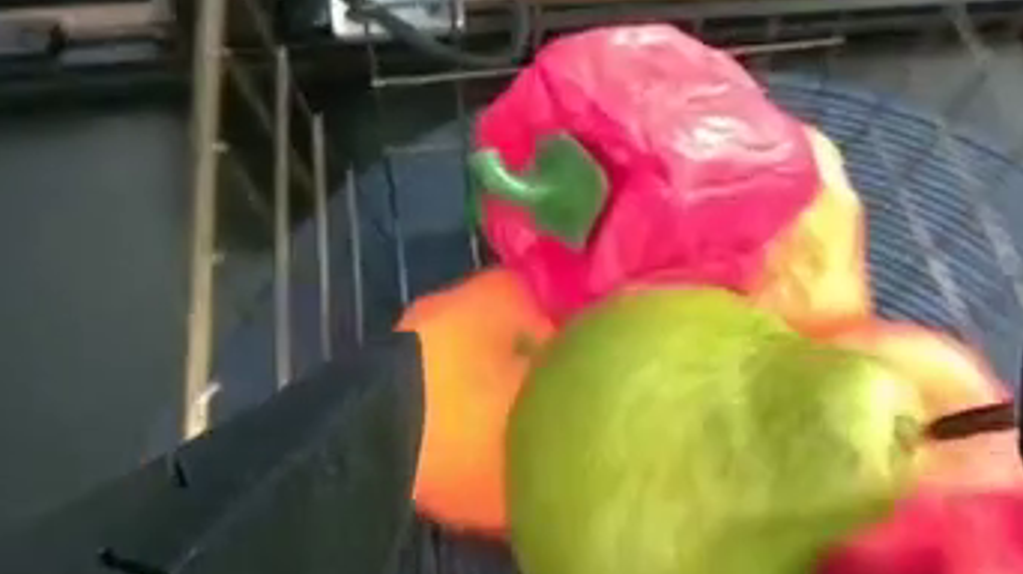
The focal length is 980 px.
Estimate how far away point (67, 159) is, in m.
0.317
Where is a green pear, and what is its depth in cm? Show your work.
Pixel: (701, 467)
Edges: (515, 406), (832, 546)
Span in the image = √((832 − 515)² + (546 − 406)²) = 347 px
Physical span ≈ 6.3 cm
Depth = focal length × physical span / span in the image = 980 × 6.3 / 347 = 17.8 cm
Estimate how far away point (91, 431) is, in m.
0.265
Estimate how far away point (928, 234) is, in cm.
33.3
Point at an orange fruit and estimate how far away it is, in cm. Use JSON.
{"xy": [471, 405], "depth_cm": 22.1}
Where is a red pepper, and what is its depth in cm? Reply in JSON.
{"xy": [656, 162], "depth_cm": 19.5}
